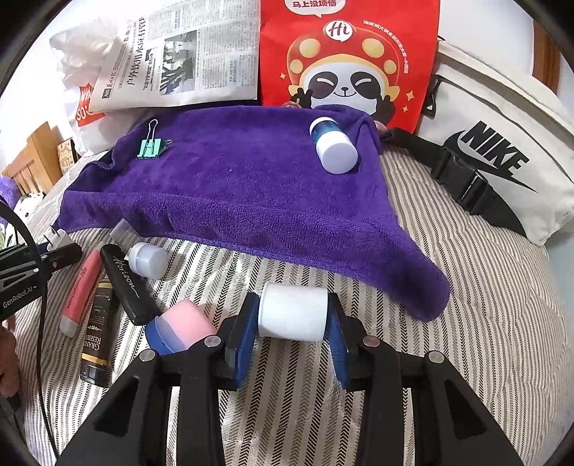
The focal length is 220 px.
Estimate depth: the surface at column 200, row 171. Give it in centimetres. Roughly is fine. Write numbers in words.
twenty centimetres

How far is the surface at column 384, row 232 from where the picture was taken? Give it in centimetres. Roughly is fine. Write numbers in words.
eleven centimetres

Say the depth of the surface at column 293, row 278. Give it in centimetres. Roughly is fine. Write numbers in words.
thirteen centimetres

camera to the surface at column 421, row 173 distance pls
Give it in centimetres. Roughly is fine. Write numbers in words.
twenty-three centimetres

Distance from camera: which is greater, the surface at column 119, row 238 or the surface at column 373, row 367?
the surface at column 119, row 238

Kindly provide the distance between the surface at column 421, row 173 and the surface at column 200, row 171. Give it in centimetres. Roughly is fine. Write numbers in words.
twenty-six centimetres

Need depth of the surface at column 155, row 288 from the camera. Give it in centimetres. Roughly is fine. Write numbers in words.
thirteen centimetres

